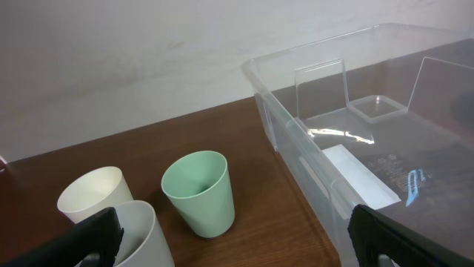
Q1. How broad is the green cup?
A1. About 6.5 cm.

Q2. Work out how long the green cup is.
A2. About 10.1 cm.

Q3. Guess how far the green cup is from the lens.
A3. About 31.5 cm.

